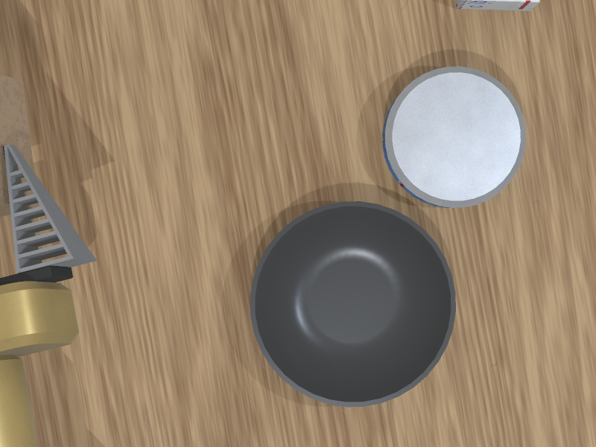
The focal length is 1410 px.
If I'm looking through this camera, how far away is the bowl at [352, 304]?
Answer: Its depth is about 0.873 meters.
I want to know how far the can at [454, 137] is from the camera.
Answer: Roughly 0.842 meters from the viewpoint.
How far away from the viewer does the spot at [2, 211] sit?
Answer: Maybe 0.761 meters.
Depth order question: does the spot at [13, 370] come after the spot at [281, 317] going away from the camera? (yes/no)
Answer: No
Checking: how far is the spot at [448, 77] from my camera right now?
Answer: Maybe 0.841 meters.
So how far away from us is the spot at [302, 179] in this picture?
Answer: 0.877 meters or so.
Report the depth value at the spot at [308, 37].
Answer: 0.876 meters or so.
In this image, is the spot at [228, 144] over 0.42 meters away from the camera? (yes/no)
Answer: Yes
